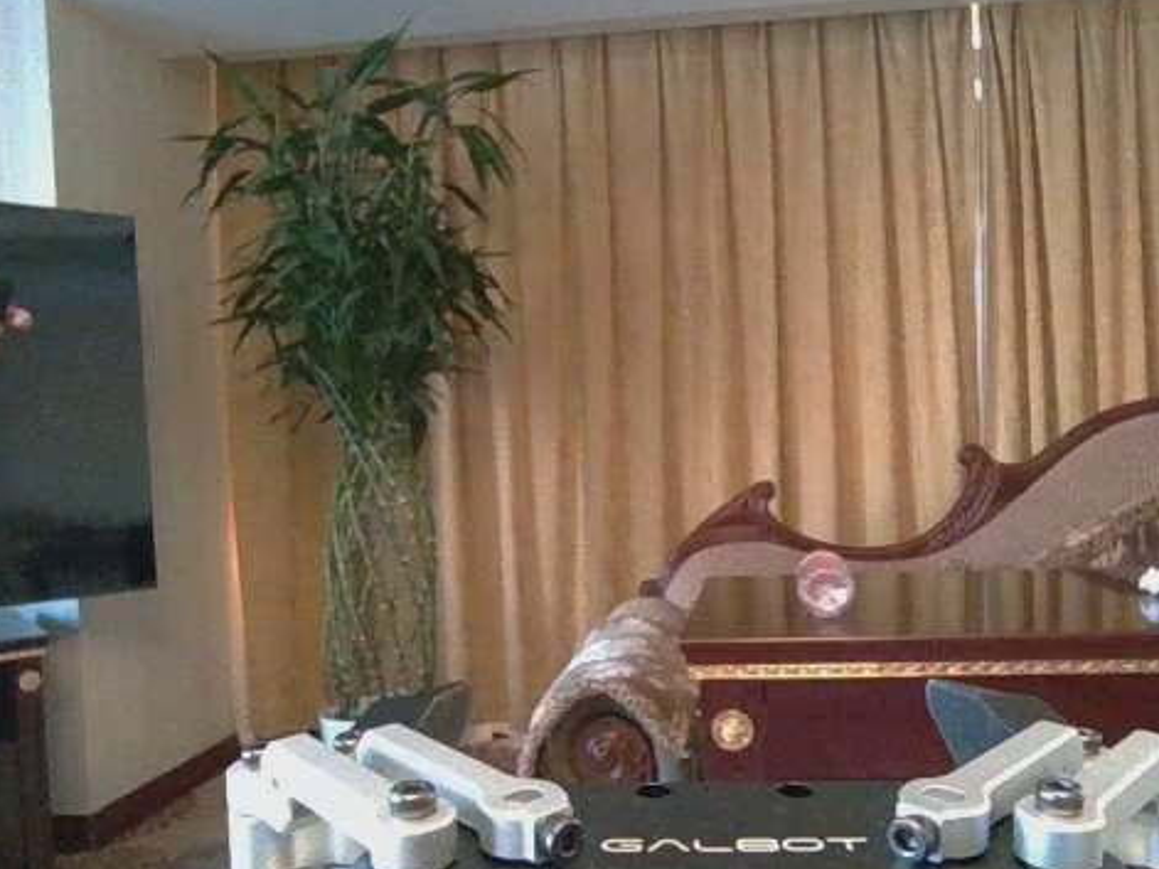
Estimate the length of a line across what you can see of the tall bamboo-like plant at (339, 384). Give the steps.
Actual span: about 153.1 cm
Opposite edges: (325, 665), (357, 55)
Span in pixels = sqrt((357 - 325)^2 + (665 - 55)^2) = 611 px
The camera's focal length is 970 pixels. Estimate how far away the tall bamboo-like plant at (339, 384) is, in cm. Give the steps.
Distance = focal length * actual span / span in pixels = 970 * 153.1 / 611 = 243.1 cm
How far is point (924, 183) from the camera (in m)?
3.053
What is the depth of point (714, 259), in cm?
312.1
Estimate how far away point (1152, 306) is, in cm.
302.7
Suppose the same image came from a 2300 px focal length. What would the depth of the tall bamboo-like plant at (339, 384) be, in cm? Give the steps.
Distance = focal length * actual span / span in pixels = 2300 * 153.1 / 611 = 576.3 cm
